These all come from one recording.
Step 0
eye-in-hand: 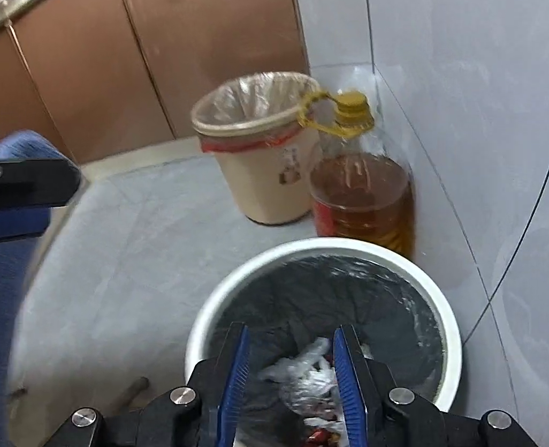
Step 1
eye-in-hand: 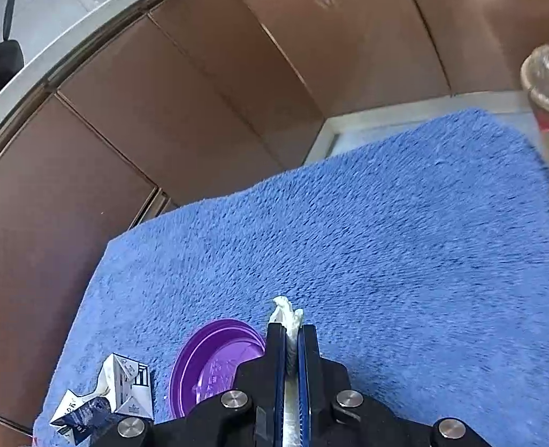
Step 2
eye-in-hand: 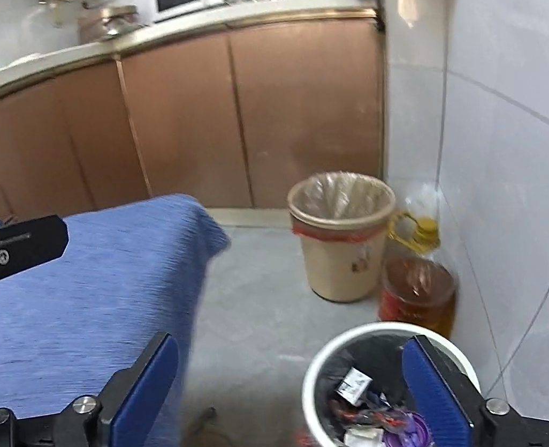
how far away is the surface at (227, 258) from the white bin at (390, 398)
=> 0.751 metres
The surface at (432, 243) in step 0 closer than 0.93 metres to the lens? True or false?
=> true
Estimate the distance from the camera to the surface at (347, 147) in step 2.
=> 1.035 metres
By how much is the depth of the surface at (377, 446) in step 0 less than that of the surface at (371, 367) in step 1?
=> 0.095 metres
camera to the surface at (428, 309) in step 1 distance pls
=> 0.157 metres
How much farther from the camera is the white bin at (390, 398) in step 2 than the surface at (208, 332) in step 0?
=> 0.209 metres
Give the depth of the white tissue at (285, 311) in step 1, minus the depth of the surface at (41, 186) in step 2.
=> -0.658 metres
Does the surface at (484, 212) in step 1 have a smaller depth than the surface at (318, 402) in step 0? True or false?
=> true
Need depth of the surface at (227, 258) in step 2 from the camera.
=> 1.138 metres
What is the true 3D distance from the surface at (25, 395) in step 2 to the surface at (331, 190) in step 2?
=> 0.863 metres
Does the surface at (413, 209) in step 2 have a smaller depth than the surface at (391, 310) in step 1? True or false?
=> false
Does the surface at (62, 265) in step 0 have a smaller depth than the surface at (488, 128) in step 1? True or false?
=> false
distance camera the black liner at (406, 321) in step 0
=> 0.317 metres
